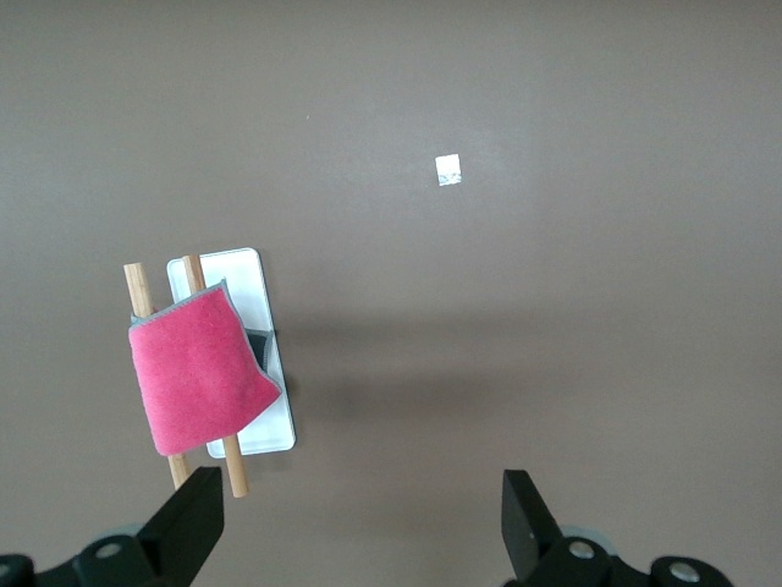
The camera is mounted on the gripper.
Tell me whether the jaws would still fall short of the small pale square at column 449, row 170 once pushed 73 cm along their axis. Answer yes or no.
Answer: No.
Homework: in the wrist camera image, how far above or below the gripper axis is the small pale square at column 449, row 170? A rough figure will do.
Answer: Up: 17 cm.
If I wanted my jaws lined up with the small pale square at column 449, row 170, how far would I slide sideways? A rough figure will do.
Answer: Right: 7 cm.
